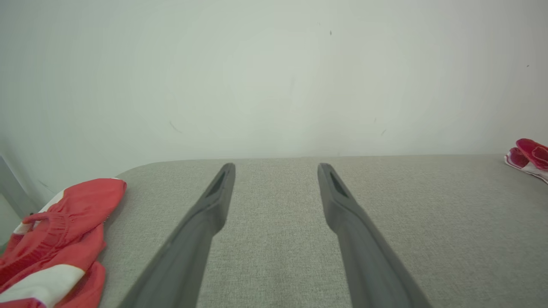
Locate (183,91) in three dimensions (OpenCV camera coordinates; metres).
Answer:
(-0.220, -0.174, 0.498)

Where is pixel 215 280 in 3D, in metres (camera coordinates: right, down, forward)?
(-0.055, 0.112, 0.191)

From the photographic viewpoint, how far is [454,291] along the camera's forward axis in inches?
6.92

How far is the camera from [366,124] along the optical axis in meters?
0.556

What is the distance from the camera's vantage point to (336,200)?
3.17 inches

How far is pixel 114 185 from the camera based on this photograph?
0.962 feet

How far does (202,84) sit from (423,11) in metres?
0.532

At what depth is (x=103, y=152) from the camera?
0.559 meters

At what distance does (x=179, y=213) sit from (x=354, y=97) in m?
0.477

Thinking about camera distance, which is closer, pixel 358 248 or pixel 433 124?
pixel 358 248

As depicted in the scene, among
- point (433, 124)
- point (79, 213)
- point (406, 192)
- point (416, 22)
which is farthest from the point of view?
point (433, 124)

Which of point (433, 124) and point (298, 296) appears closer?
point (298, 296)

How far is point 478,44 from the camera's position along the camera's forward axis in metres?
0.471

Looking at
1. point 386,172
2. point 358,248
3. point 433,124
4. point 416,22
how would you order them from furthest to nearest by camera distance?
1. point 433,124
2. point 416,22
3. point 386,172
4. point 358,248

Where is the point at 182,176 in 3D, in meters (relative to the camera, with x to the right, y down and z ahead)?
(-0.163, 0.024, 0.362)

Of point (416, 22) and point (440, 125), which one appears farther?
point (440, 125)

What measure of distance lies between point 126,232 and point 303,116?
442mm

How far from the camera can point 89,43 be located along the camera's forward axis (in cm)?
44.0

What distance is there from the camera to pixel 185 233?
6.7 cm

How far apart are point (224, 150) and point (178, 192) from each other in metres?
0.270

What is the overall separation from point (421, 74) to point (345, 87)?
7.61 inches

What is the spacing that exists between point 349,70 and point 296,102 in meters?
0.144

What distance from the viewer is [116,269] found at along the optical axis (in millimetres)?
202
